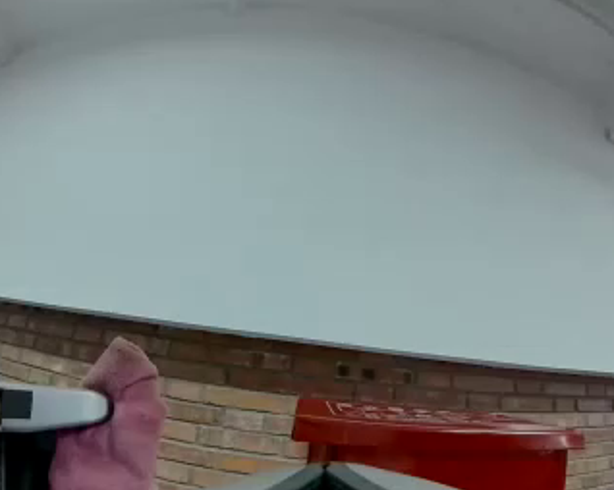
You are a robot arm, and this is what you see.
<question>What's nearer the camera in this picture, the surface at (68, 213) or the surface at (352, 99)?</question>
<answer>surface at (68, 213)</answer>
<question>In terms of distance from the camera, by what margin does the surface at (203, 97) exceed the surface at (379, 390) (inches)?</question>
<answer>12.8</answer>
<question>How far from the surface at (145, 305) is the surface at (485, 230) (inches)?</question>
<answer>39.5</answer>
